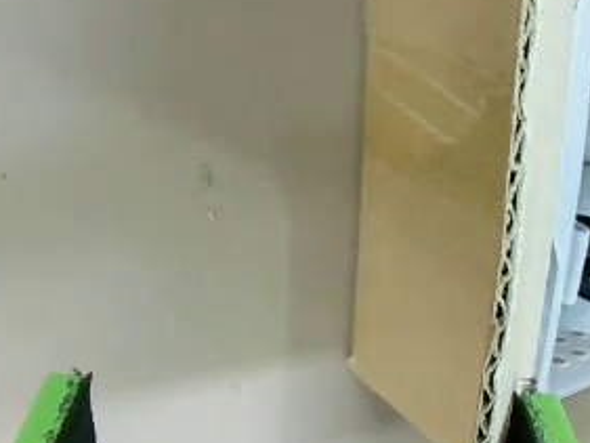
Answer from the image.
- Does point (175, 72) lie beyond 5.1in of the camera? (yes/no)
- yes
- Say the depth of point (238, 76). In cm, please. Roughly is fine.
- 28cm
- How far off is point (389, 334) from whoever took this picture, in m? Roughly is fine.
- 0.29m
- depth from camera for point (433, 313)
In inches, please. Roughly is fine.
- 10in
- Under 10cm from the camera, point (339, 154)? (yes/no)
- no
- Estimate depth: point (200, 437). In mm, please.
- 303mm
